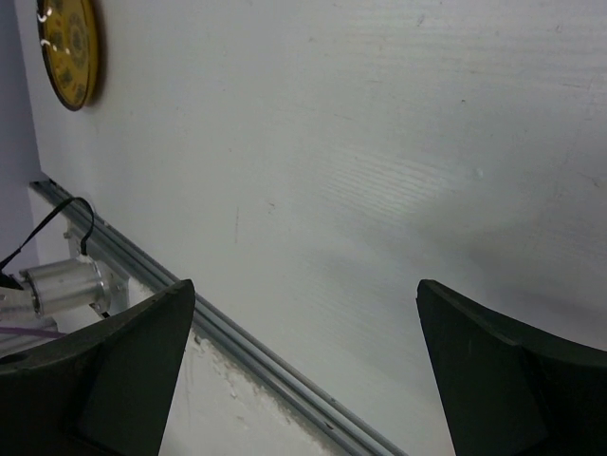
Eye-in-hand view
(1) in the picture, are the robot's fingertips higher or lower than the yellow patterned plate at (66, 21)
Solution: lower
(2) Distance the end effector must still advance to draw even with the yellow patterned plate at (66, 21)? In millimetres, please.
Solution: 360 mm
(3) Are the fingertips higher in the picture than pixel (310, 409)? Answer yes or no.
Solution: yes
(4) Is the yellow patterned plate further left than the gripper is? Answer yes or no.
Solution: yes
